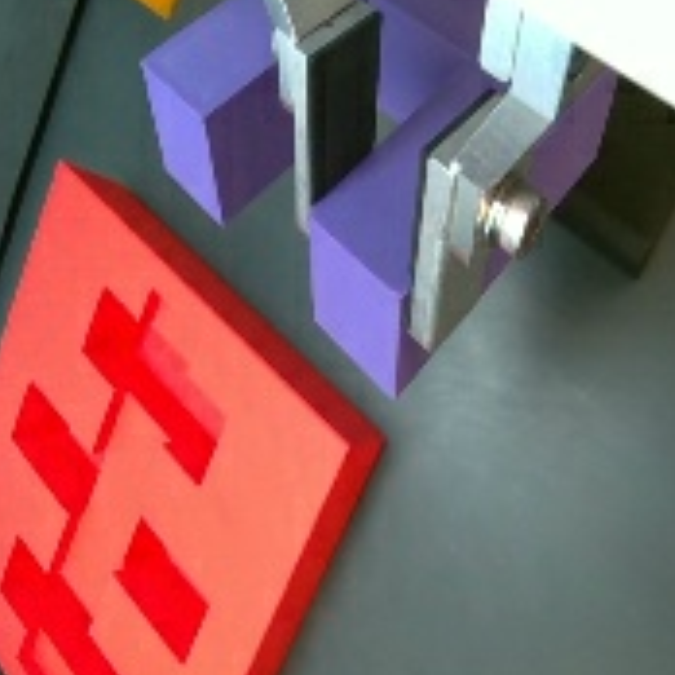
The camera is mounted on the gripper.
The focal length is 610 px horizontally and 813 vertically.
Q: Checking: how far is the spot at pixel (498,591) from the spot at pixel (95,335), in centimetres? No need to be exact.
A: About 26 cm
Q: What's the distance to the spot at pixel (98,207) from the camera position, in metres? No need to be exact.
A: About 0.36 m
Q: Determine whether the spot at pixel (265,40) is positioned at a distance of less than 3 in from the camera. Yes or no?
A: No
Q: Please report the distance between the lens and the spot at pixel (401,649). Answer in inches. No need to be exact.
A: About 13 in
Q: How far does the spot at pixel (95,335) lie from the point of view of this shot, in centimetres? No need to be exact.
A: About 37 cm
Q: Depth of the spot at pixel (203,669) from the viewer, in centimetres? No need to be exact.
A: About 32 cm
